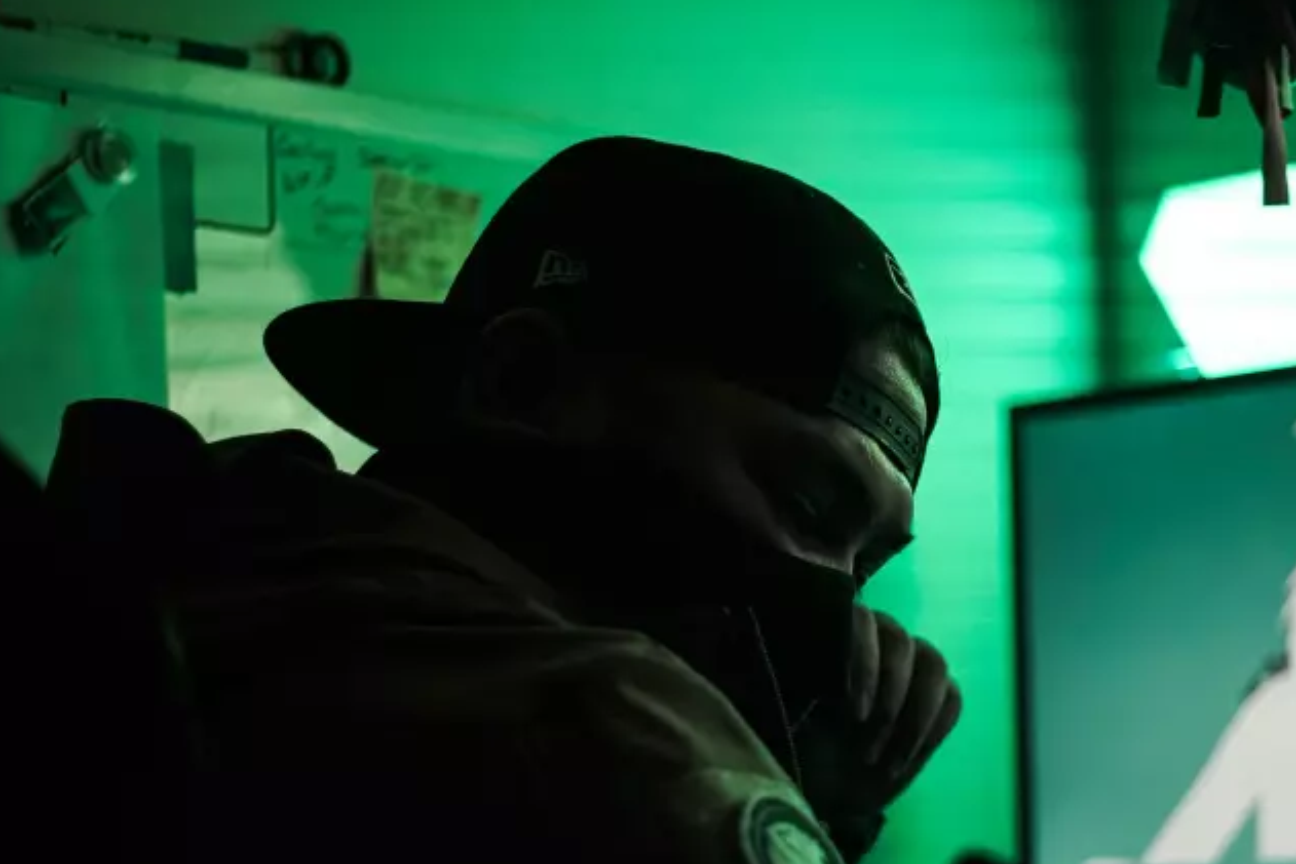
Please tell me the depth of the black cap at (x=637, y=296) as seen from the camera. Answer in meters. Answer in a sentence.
From the viewpoint of this photo, the black cap at (x=637, y=296) is 1.515 meters away.
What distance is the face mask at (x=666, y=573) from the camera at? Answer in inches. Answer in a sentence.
The camera is separated from the face mask at (x=666, y=573) by 58.5 inches.
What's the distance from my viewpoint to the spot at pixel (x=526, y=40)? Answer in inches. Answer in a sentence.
The range from the camera to the spot at pixel (x=526, y=40) is 103.4 inches.
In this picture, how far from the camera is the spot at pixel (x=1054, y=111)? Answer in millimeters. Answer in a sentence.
The spot at pixel (x=1054, y=111) sits 3135 millimeters from the camera.
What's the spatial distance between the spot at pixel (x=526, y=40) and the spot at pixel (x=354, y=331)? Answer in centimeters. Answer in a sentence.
Measured point to point, the spot at pixel (x=526, y=40) and the spot at pixel (x=354, y=331) are 96.1 centimeters apart.
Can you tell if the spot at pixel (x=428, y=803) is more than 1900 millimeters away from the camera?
no
